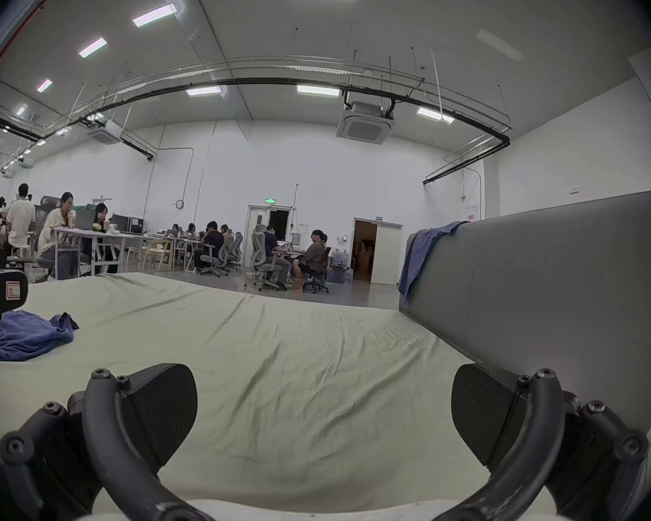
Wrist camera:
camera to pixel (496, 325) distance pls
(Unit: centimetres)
Approx. 55.7 centimetres.
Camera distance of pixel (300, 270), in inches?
Approx. 178.0 inches.
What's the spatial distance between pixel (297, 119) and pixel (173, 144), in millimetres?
Approx. 4986 millimetres.
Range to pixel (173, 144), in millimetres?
Approx. 6799 millimetres.
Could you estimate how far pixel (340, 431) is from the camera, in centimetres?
Approx. 33.7 centimetres.
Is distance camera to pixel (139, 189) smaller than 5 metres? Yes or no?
No.
